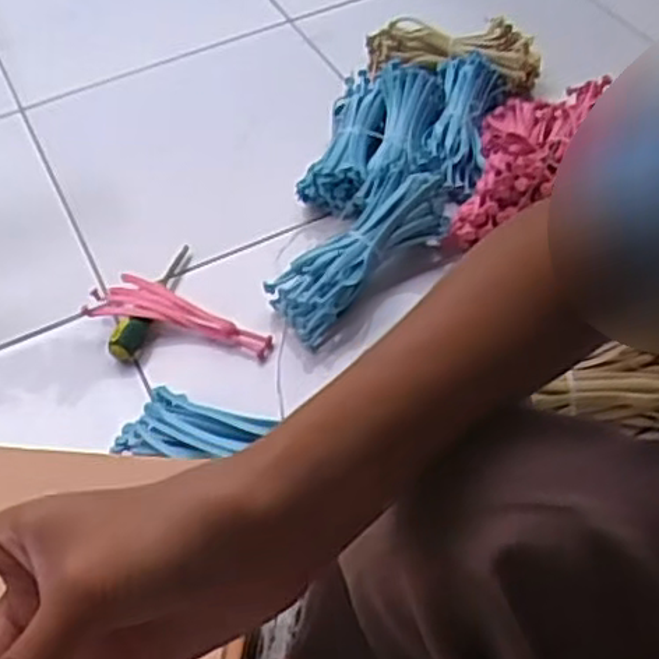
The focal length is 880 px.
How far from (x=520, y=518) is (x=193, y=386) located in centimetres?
56.9

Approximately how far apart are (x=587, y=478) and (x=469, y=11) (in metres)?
1.10

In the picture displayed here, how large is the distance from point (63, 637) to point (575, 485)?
0.19 m

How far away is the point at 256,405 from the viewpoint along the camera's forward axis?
2.743 feet

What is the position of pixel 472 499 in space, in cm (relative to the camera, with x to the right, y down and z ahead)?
(5.2, 6.1, 31.7)

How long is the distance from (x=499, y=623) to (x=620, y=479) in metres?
0.08

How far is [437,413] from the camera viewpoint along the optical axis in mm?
308

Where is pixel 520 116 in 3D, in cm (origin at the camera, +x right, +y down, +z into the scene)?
(21.1, -23.6, 96.2)

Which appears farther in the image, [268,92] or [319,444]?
[268,92]

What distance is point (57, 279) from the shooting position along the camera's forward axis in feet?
4.86

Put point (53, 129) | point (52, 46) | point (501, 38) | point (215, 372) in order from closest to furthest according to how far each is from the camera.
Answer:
1. point (215, 372)
2. point (501, 38)
3. point (53, 129)
4. point (52, 46)

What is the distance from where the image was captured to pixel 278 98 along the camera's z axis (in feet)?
4.20

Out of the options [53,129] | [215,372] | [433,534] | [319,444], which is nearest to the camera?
[319,444]

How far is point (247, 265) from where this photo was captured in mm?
936

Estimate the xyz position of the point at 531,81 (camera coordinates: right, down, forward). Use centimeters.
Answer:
(24.2, -29.7, 103.9)

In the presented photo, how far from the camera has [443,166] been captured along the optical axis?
0.93 meters

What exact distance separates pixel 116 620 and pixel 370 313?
2.185ft

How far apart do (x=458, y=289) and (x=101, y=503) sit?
15.1cm

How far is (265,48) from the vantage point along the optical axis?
3.886 feet

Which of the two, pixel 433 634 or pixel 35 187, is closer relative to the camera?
pixel 433 634

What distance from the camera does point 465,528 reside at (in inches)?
12.36

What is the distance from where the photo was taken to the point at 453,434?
1.034 feet

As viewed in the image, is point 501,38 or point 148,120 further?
point 148,120
